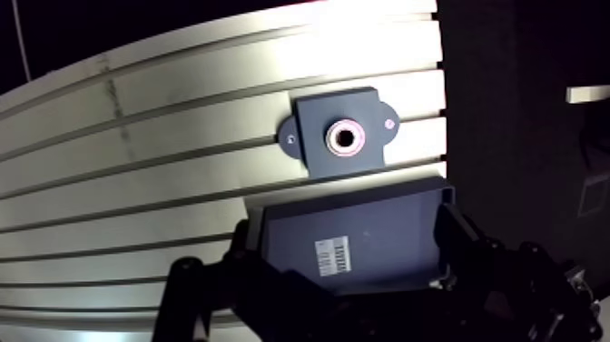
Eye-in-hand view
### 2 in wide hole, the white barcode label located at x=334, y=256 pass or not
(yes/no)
yes

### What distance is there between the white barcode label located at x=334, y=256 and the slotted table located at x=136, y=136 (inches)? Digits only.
10

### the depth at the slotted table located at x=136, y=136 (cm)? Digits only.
33

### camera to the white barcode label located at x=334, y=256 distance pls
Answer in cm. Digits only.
39

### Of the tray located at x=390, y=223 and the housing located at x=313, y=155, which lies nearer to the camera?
housing

